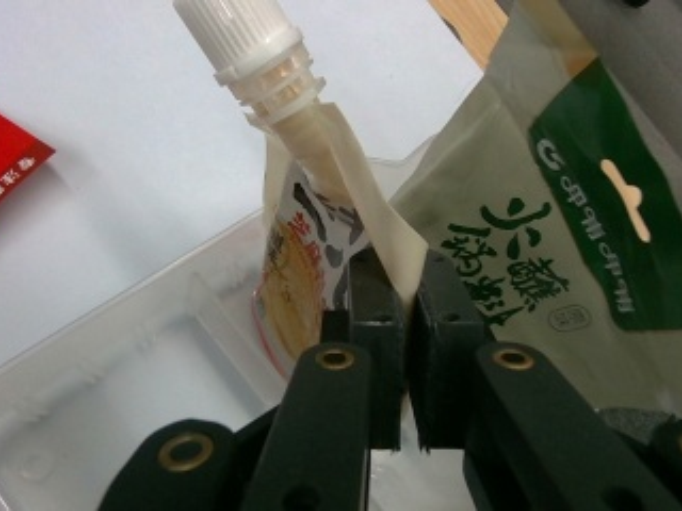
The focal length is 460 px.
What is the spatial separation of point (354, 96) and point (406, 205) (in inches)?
4.92

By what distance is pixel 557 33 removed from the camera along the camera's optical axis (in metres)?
0.123

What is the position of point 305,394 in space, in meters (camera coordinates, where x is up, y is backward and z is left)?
(-0.019, -0.062, 0.005)

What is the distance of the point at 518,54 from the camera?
0.139m

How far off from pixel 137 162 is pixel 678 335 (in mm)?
241

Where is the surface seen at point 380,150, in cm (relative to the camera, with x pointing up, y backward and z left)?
(6.6, -28.8, -2.5)

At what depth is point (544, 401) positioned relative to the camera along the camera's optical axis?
0.197ft

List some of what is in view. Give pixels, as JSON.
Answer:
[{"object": "white ribbed screw cap", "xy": [239, 35]}]

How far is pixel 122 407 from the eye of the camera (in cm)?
20.8

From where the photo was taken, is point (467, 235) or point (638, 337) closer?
point (638, 337)

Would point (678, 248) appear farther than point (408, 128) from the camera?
No

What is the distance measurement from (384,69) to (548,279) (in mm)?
200

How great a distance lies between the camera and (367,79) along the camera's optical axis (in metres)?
0.301

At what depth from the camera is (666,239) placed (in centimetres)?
11.2

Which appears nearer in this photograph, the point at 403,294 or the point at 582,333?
the point at 403,294

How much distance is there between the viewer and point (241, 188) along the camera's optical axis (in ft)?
0.836

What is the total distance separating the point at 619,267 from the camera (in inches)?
5.37

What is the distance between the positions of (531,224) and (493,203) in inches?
0.68
